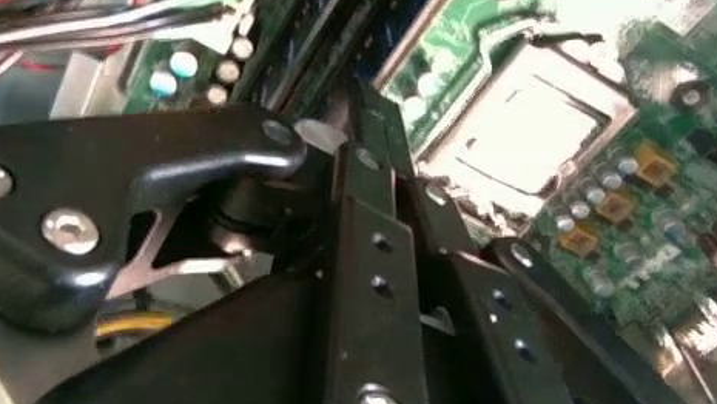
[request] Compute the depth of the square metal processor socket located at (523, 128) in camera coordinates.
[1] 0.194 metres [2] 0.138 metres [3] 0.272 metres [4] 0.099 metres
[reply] 1
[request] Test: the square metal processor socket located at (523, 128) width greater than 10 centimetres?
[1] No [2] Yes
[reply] 1
